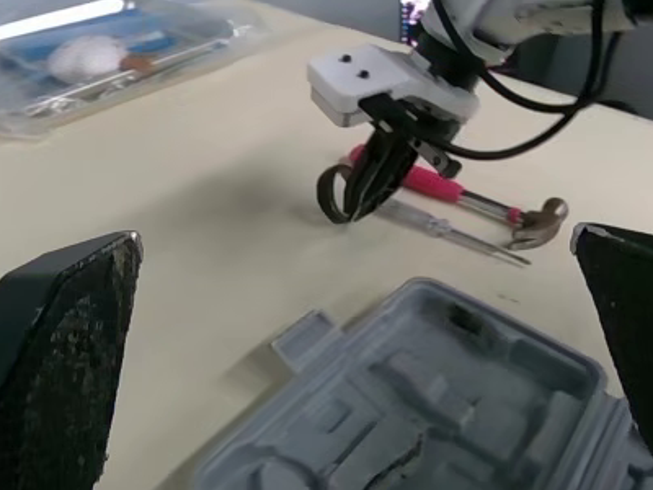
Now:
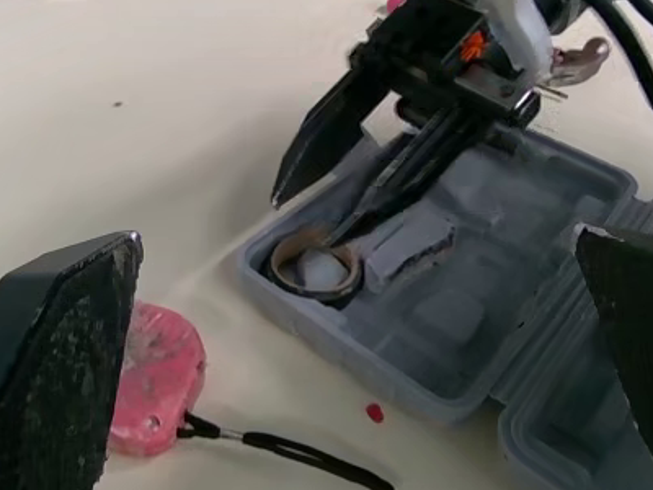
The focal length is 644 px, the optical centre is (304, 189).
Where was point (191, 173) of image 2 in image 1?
[143, 364]
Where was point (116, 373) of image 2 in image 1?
on the gripper
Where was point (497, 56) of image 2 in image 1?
moved
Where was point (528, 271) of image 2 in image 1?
[501, 488]
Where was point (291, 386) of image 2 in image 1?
out of view
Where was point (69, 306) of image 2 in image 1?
on the gripper
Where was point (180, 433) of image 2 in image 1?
out of view
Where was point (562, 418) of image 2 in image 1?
out of view
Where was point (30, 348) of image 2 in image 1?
on the gripper
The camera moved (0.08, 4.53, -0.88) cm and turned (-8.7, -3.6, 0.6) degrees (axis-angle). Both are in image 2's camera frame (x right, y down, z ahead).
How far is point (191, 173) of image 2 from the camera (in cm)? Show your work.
In image 1: (143, 364)
Lens distortion: small
Without the rotation = (143, 364) rotated by (8.7, 3.6, -0.6) degrees = (191, 262)
Shift in y = 262 - 173 = 89 px
Pixels from centre = 262 - 189 = 73 px
Depth = (focal length · move down - pixels from centre · move ahead) / shift = (644 · 4.53 - 73 · (-0.88)) / 89 = (2917.32 - (-64.24)) / 89 = 2981.56 / 89 = 33.5 cm
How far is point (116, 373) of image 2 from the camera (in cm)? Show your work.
In image 1: it moves with the camera, so can't triangulate
Depth by eye ≈ 9.0 cm
